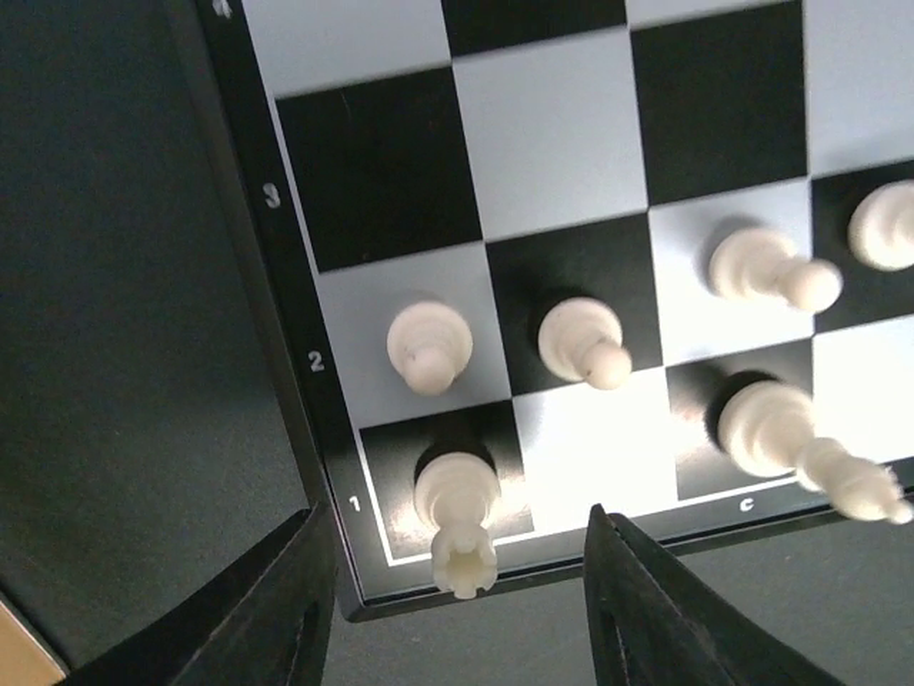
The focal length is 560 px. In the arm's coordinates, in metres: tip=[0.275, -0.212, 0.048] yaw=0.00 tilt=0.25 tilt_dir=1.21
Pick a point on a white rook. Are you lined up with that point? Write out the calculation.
White rook: pixel (460, 522)
Going straight down, the gripper lands at: (463, 540)
Error right in the image ≈ 0.000 m
Error up in the image ≈ 0.001 m
Image right, in the arm's axes = (cos(yaw), sin(yaw)) = (cos(0.00), sin(0.00)) = (1.000, 0.000)
Image up, in the arm's axes = (-sin(yaw), cos(yaw)) = (0.000, 1.000)
Move = error right × image right + error up × image up = 0.000 × (1.000, 0.000) + 0.001 × (0.000, 1.000) = (0.000, 0.001) m
Goal = tip + move = (0.275, -0.212) + (0.000, 0.001) = (0.275, -0.211) m
Distance to move = √(0.000² + 0.001²) = 0.001 m
Lined up (within 0.02 m)? 0.001 < 0.02, so yes
